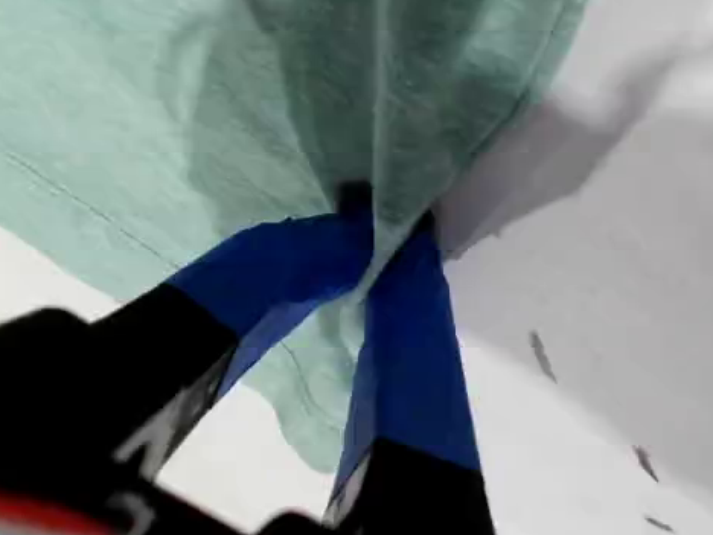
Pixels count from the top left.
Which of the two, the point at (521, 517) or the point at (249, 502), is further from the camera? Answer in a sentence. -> The point at (249, 502) sits farther back.
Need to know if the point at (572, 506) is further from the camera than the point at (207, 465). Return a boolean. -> False
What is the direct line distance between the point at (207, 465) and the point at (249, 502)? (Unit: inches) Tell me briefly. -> About 0.8 inches, straight-line.
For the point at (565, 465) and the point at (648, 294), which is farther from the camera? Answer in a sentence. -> The more distant is the point at (565, 465).
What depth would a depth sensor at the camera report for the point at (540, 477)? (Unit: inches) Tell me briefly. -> 6.8 inches or so.
